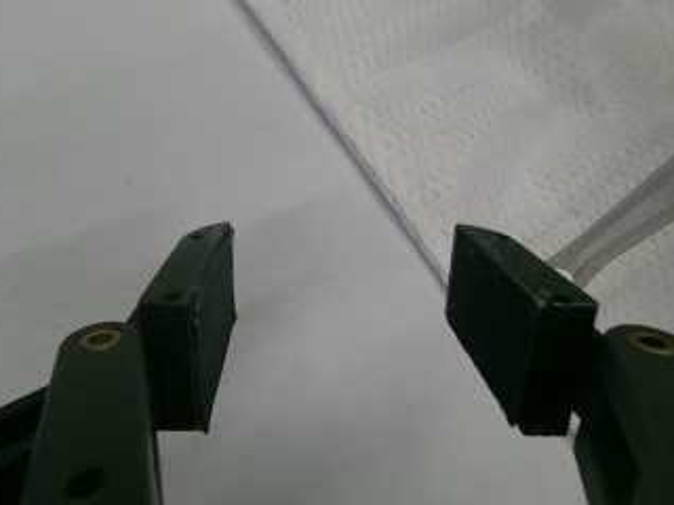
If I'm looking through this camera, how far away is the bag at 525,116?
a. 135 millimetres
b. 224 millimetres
b. 224 millimetres
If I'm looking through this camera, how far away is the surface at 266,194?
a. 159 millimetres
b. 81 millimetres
a. 159 millimetres
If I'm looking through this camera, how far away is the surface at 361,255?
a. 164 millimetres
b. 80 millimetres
a. 164 millimetres
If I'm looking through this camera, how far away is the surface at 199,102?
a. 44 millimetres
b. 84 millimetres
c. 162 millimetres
c. 162 millimetres
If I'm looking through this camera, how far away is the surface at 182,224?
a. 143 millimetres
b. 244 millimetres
a. 143 millimetres
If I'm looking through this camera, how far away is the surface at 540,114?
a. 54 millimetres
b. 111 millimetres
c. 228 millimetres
c. 228 millimetres
